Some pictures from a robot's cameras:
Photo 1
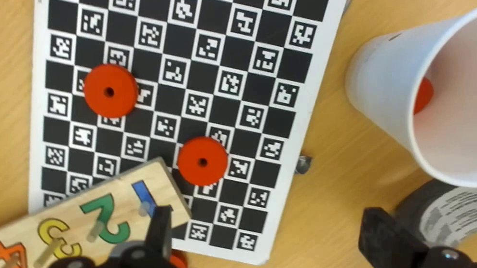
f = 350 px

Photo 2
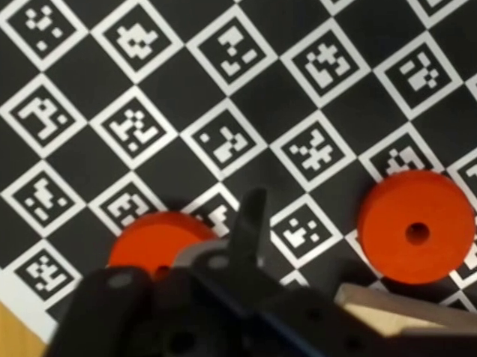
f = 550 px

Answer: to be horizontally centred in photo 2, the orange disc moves left.
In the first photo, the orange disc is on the left.
